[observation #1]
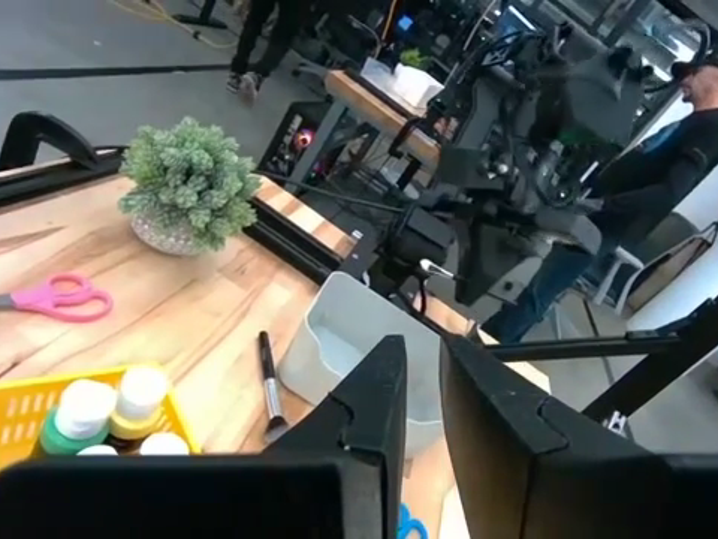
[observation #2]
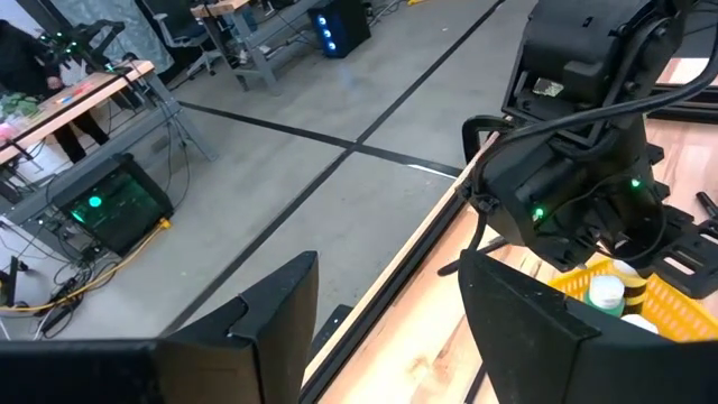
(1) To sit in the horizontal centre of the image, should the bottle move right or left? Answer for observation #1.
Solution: right
